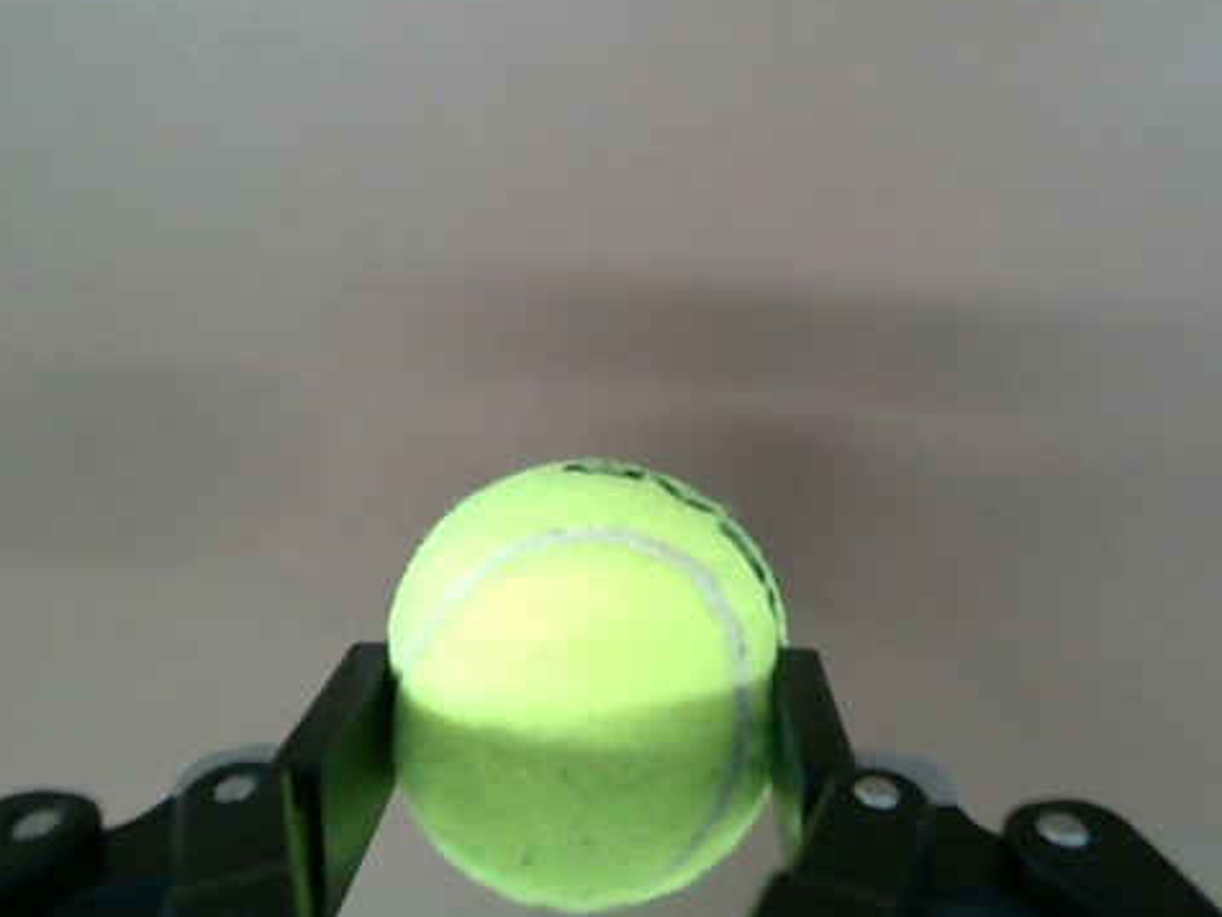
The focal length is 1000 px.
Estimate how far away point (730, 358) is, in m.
0.29
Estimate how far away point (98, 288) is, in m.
0.28
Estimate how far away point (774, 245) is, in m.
0.28
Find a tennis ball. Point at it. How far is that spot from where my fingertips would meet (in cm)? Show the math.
Where the fingertips would meet: pixel (590, 697), depth ≈ 16.4 cm
Tennis ball: pixel (589, 620), depth ≈ 14.3 cm
Ahead = object depth − fingertip depth = 14.3 − 16.4 = -2.1 cm
Right of the fingertips ≈ 0.1 cm
Down from the fingertips ≈ -1.9 cm
Straight-line distance = √(ahead² + right² + down²) = √((-2.1)² + 0.1² + (-1.9)²) = 2.8 cm
